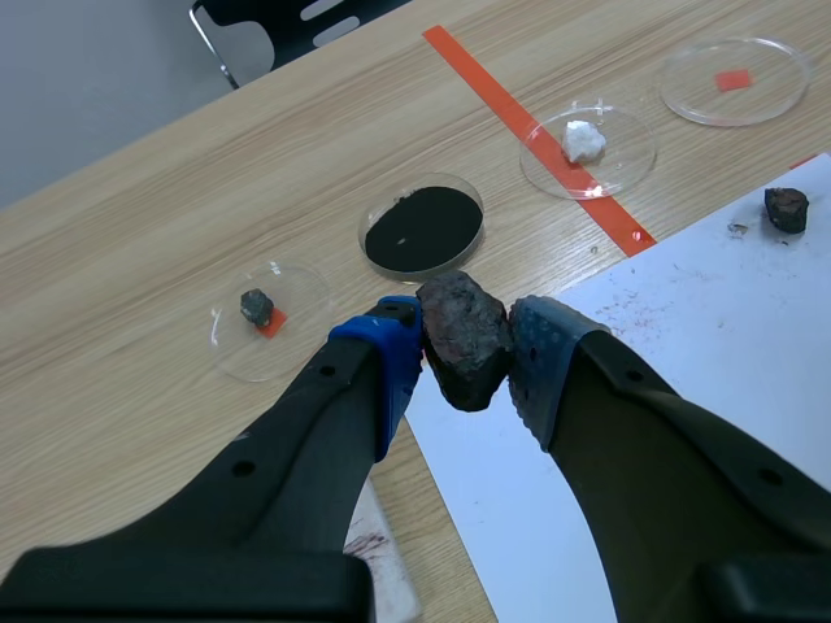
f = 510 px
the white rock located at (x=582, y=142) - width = 0.028 m
